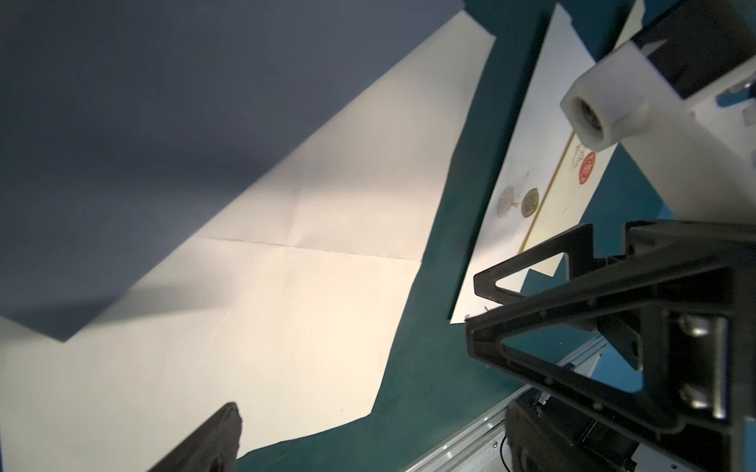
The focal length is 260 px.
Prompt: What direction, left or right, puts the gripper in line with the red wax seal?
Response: right

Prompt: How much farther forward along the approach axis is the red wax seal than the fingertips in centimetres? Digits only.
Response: 22.2

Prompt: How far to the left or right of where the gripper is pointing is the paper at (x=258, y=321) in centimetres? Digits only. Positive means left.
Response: 6.1

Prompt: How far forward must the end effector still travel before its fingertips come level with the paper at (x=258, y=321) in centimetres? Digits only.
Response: 4.7

